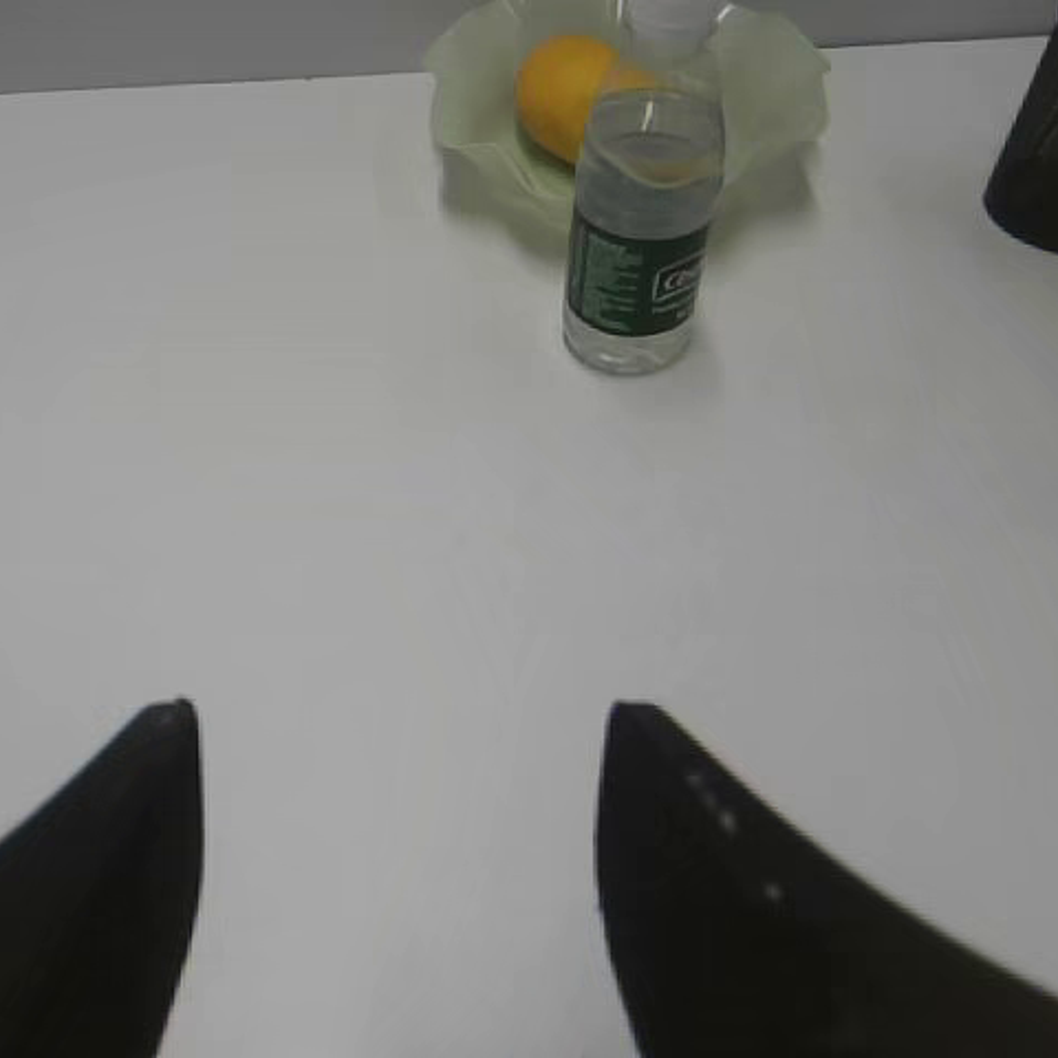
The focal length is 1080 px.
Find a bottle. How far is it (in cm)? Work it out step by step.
Pixel: (653, 144)
Edge pixels: (576, 178), (716, 192)
Apparent span = √((716 − 576)² + (192 − 178)²) = 141 px
Physical span ≈ 5.6 cm
Distance = focal length × physical span ÷ apparent span = 1080 × 5.6 ÷ 141 = 42.9 cm
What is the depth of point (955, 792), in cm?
35.9
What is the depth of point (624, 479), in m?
0.458
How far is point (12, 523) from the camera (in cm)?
46.0
